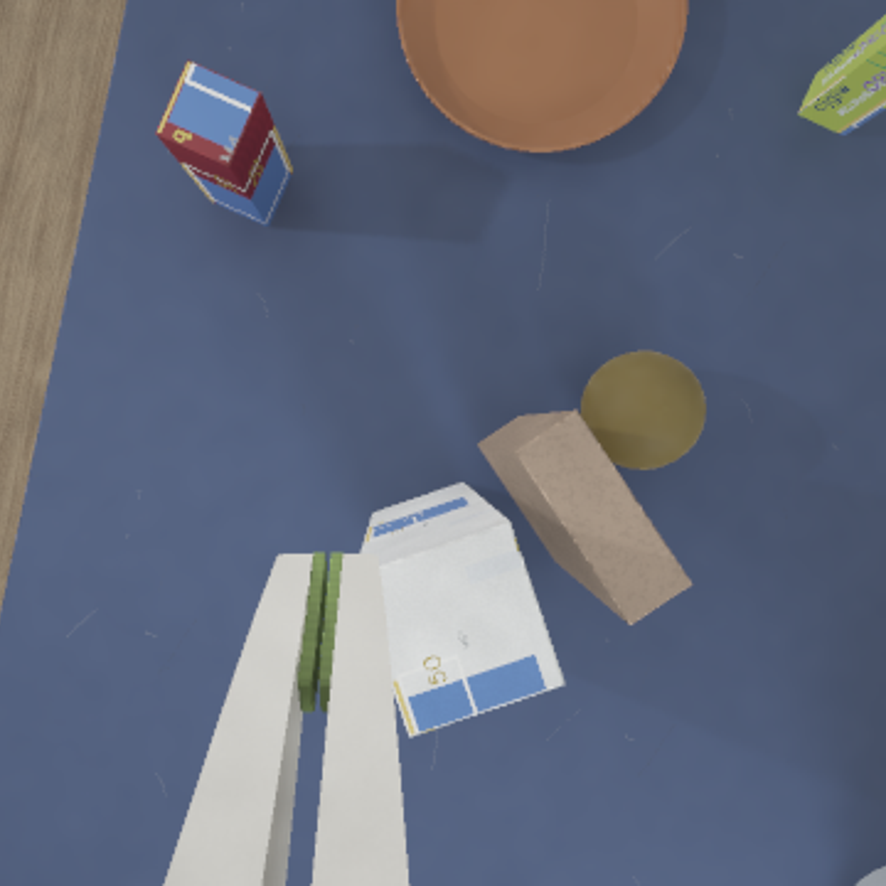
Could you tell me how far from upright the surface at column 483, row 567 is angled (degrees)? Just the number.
90
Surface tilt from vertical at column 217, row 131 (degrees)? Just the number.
90
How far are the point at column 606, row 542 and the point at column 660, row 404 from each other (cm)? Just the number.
8.9
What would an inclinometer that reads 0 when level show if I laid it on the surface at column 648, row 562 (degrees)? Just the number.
0
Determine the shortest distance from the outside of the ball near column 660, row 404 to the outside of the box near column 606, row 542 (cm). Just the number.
1.8
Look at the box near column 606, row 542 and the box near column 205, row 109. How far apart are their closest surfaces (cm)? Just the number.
15.6
